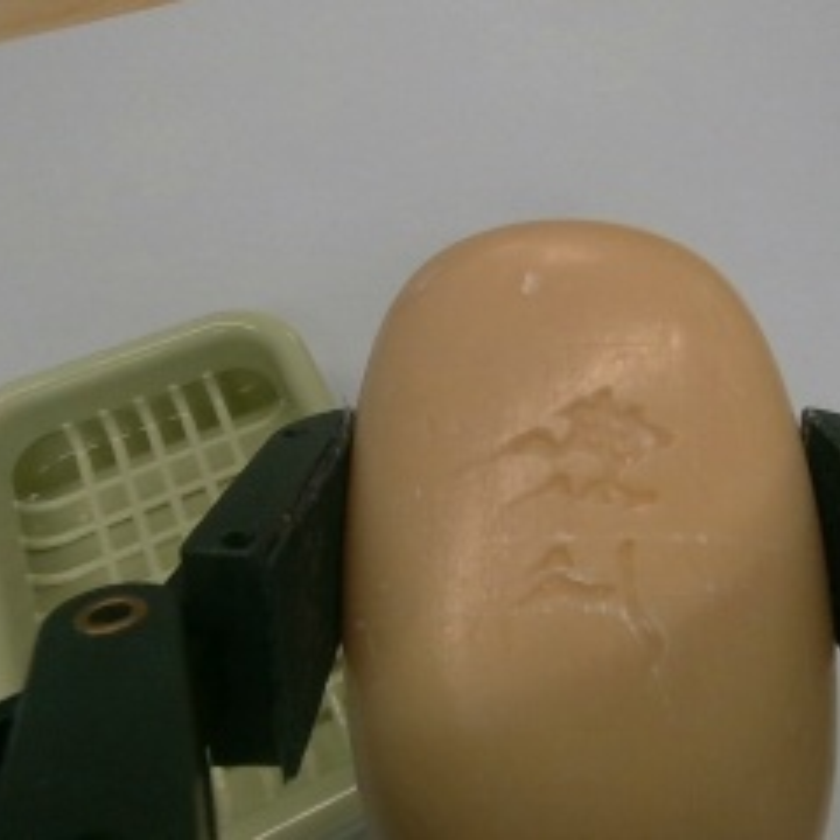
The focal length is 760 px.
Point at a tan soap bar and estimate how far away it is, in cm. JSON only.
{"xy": [586, 621], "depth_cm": 7.4}
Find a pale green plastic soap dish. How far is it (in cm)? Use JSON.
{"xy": [103, 446], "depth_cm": 19.3}
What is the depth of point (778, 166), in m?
0.281
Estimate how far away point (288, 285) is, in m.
0.242
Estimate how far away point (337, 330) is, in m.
0.233
